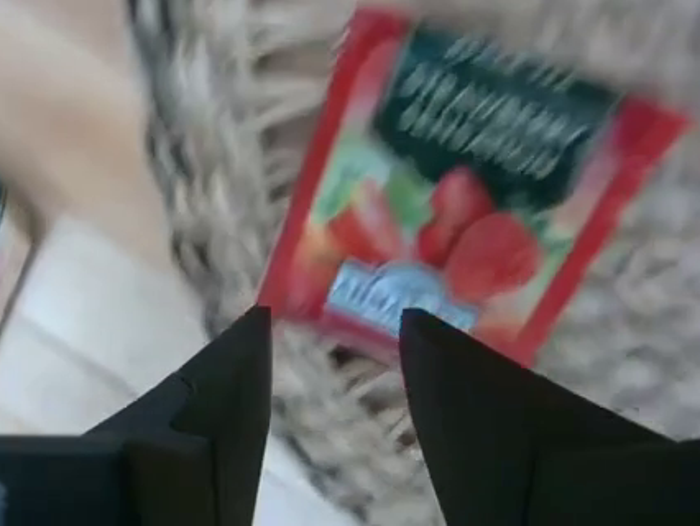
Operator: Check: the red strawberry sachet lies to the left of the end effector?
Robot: nope
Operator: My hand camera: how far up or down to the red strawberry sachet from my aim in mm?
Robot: 33 millimeters up
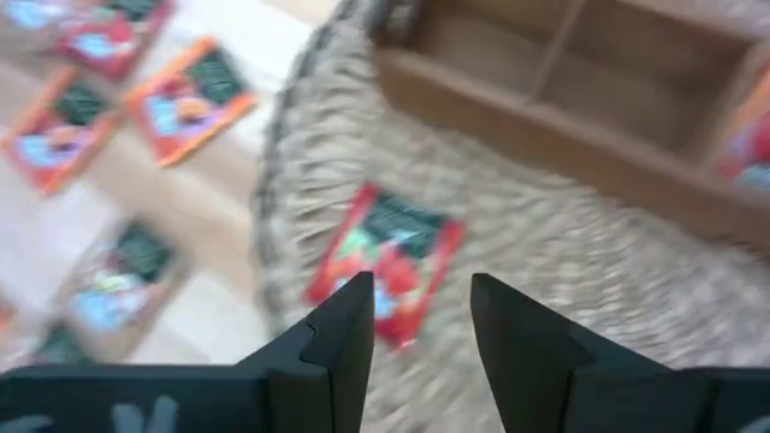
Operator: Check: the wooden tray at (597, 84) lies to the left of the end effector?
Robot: nope
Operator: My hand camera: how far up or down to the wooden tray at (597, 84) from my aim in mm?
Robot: 50 millimeters up
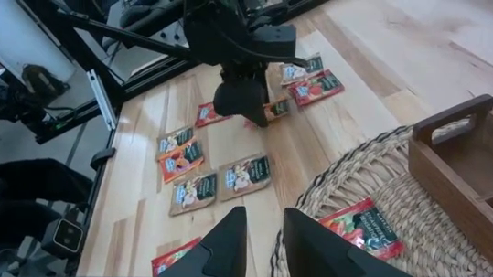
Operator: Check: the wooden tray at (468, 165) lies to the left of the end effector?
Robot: nope
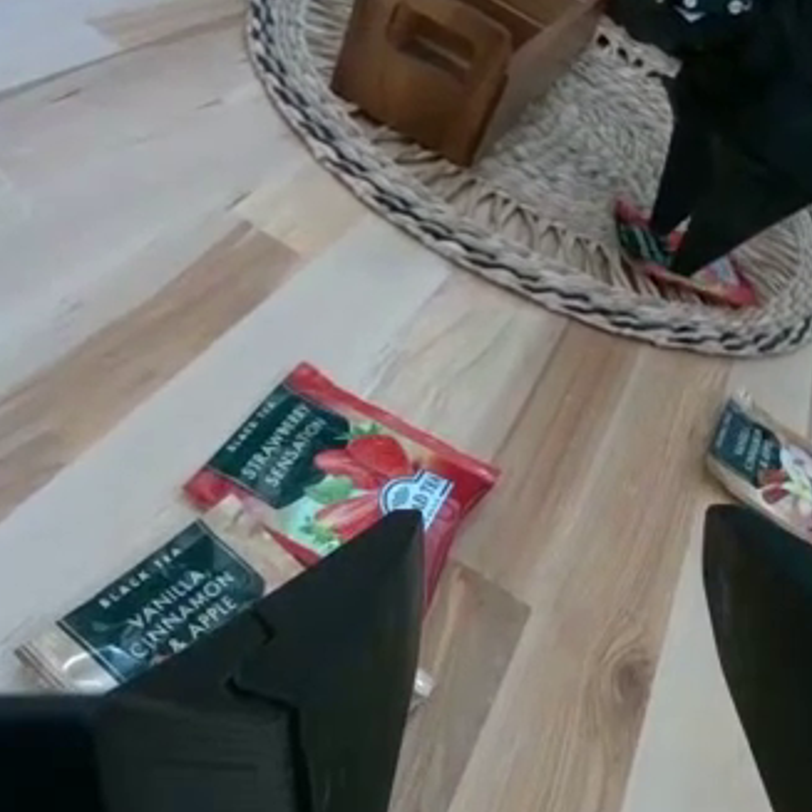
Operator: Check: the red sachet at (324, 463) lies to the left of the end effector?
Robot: yep
